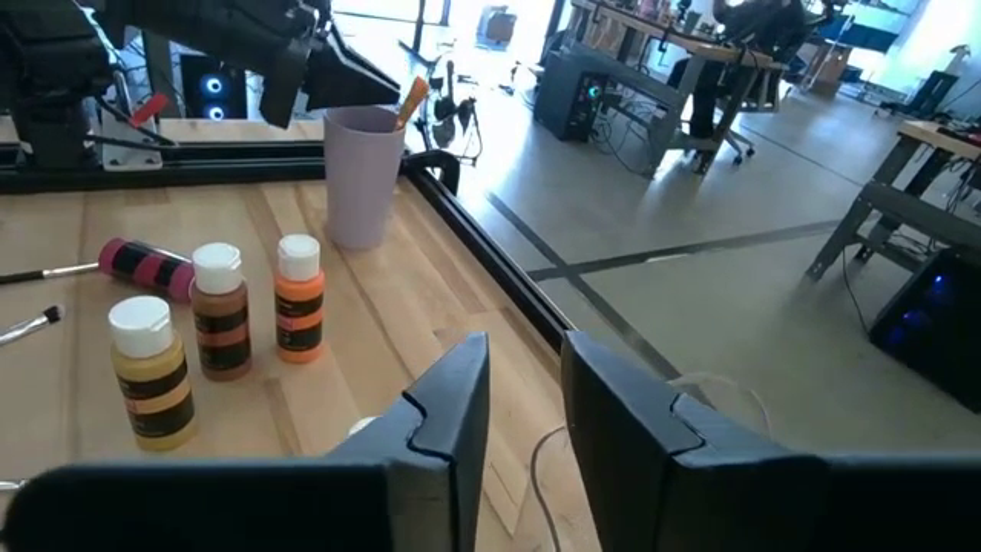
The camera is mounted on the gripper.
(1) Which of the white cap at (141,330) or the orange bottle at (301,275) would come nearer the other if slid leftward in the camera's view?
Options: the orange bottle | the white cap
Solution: the orange bottle
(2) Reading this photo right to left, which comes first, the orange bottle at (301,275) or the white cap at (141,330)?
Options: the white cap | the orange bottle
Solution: the orange bottle
